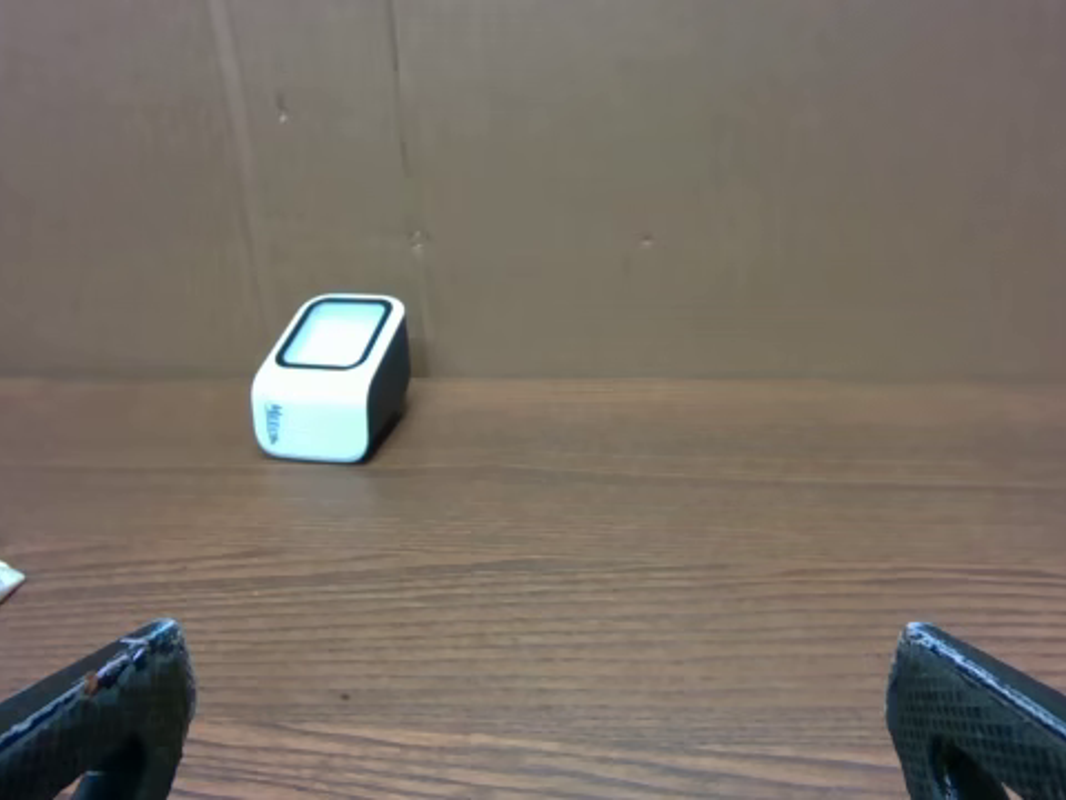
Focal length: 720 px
Suppose the image is mirrored so that its top and bottom trade places. Is the scanner then on the right or left side?
left
Would turning the camera left swing it away from or toward the scanner?
toward
